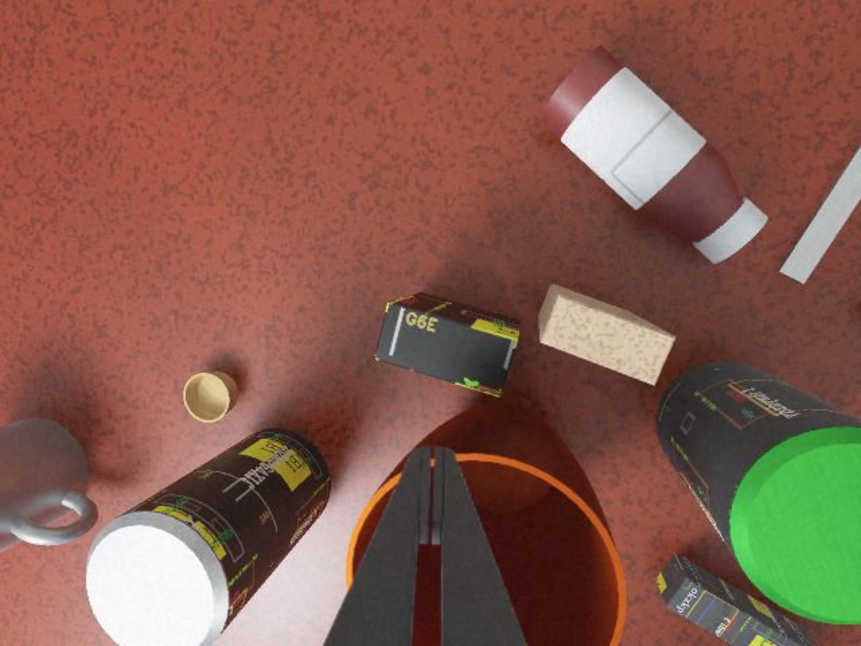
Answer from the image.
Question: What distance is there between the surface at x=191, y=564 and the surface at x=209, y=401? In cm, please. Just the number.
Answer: 14

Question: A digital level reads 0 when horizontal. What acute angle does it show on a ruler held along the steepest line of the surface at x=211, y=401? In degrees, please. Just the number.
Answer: 1

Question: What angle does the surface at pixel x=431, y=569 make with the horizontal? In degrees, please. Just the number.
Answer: 83

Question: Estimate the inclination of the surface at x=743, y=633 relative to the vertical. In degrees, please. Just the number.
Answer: 90

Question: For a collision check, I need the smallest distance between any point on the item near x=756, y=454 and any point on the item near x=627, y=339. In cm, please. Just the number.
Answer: 3

